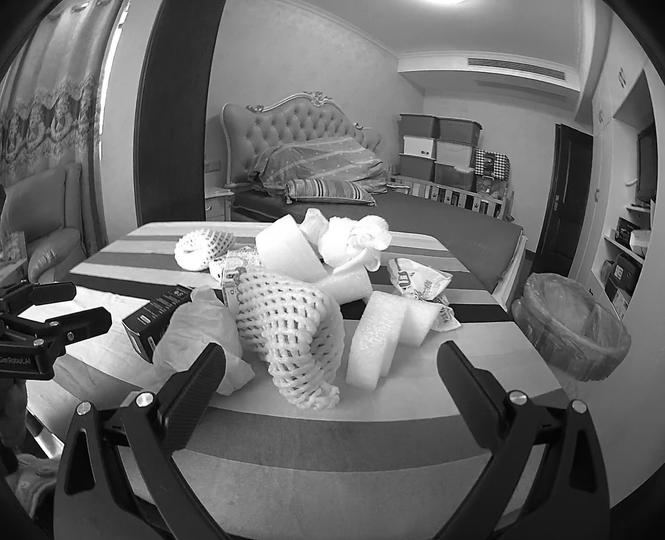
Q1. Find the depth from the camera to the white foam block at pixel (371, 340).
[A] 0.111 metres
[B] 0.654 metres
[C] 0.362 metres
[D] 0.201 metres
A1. D

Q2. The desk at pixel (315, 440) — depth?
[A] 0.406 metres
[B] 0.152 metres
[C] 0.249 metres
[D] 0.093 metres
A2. B

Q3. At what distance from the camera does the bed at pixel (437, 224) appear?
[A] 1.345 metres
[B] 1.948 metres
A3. A

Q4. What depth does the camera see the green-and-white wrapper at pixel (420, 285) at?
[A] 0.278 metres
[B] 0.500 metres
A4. A

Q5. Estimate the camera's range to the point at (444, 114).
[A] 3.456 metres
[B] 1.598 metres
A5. A

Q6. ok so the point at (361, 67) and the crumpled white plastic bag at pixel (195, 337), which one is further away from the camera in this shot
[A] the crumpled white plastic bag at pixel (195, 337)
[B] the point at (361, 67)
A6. B

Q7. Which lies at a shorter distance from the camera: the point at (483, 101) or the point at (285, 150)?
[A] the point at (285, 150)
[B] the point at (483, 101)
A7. A

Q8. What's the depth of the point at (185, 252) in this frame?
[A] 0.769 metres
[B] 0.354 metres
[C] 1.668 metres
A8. B

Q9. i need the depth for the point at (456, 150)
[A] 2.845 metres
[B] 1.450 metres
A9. A

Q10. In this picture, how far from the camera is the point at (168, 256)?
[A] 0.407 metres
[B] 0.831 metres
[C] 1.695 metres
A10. A

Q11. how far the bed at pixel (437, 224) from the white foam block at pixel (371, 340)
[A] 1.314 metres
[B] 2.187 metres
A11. A

